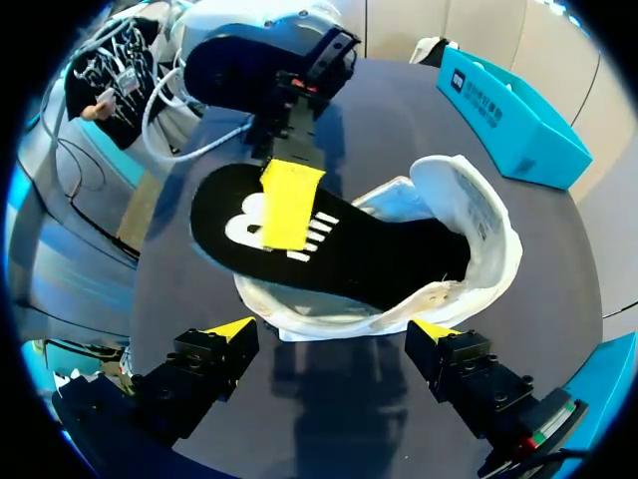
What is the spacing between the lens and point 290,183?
89 millimetres

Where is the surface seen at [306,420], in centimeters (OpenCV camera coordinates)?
(-2.8, 18.1, 15.9)

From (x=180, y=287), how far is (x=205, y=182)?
0.22m

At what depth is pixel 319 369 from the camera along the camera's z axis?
0.18 meters

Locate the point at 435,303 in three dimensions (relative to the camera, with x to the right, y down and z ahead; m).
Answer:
(0.061, 0.035, 0.112)

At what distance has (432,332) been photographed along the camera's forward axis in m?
0.09

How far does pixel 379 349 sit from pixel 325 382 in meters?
0.06

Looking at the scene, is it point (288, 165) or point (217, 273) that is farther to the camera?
point (217, 273)

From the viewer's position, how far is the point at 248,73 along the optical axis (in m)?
0.09

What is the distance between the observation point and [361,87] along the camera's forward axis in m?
0.40

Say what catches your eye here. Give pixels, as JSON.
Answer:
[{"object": "insole", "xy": [369, 255]}]

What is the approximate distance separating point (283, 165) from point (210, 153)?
34.7 cm

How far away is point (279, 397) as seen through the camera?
17.0 centimetres

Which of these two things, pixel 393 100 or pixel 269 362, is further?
pixel 393 100

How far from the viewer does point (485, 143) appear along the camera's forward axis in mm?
298

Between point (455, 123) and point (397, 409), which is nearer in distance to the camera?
point (397, 409)

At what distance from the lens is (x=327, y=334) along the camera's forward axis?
0.12m

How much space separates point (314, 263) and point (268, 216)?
3.4 centimetres
